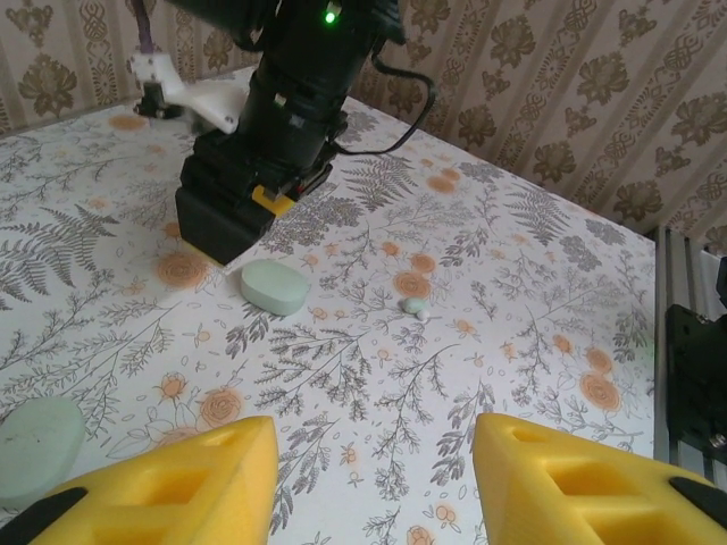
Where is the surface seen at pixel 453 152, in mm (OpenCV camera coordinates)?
(137, -191, 699)

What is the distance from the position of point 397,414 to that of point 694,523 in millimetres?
300

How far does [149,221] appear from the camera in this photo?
1.409 ft

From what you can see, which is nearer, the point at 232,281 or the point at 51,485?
the point at 51,485

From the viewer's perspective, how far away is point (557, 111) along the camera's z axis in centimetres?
67.4

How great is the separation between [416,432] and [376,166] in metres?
0.383

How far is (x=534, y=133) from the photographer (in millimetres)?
707

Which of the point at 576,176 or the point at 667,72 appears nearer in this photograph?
the point at 667,72

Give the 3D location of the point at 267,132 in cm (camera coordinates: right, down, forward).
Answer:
(-6.2, -8.8, 27.5)

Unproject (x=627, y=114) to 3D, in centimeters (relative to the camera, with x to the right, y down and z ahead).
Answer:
(37.5, -22.9, 63.1)

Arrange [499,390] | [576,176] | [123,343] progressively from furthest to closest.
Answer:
[576,176], [499,390], [123,343]

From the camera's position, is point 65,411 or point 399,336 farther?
point 399,336

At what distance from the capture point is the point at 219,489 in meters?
0.063

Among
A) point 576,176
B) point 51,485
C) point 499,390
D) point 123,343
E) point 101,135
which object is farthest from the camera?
point 576,176

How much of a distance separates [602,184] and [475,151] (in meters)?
0.211

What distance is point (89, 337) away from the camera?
328 mm

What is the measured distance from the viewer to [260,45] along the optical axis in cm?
26.0

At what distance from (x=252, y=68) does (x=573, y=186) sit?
57.2cm

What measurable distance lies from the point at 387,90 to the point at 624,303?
0.526 metres

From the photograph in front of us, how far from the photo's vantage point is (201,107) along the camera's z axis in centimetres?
28.7

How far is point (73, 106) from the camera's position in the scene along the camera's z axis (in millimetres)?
556

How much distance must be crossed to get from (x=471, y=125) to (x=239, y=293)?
0.533 meters

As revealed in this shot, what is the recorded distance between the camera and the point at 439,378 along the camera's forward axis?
37.9 centimetres
